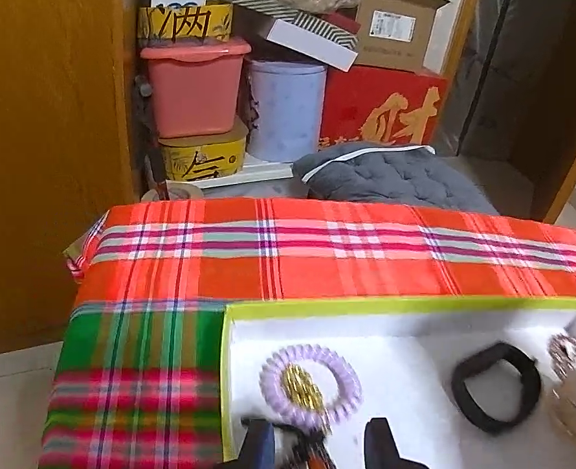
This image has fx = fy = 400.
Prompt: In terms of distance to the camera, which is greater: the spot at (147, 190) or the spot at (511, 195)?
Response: the spot at (511, 195)

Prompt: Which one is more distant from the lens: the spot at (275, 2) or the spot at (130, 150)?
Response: the spot at (275, 2)

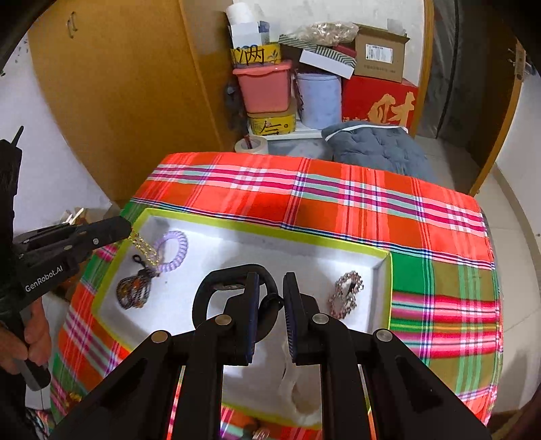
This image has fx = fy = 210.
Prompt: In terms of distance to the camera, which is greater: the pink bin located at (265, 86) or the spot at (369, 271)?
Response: the pink bin located at (265, 86)

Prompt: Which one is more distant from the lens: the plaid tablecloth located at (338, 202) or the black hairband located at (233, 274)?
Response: the plaid tablecloth

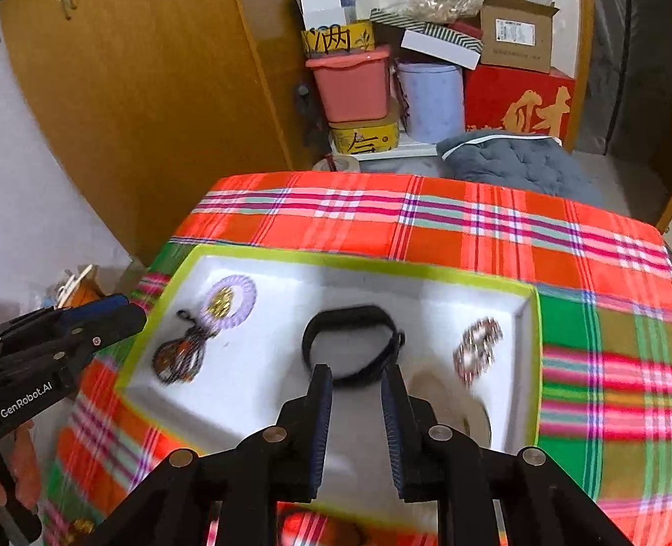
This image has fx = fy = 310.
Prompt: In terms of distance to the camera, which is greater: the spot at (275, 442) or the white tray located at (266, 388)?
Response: the white tray located at (266, 388)

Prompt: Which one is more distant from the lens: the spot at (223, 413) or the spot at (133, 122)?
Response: the spot at (133, 122)

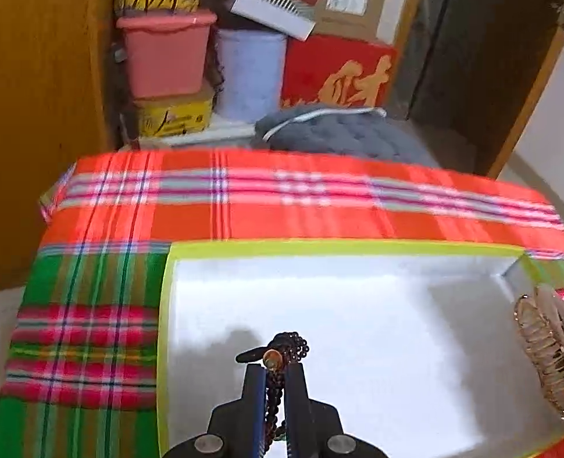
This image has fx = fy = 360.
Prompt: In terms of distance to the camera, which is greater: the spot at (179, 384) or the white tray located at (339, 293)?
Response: the white tray located at (339, 293)

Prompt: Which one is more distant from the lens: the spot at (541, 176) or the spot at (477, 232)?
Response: the spot at (541, 176)

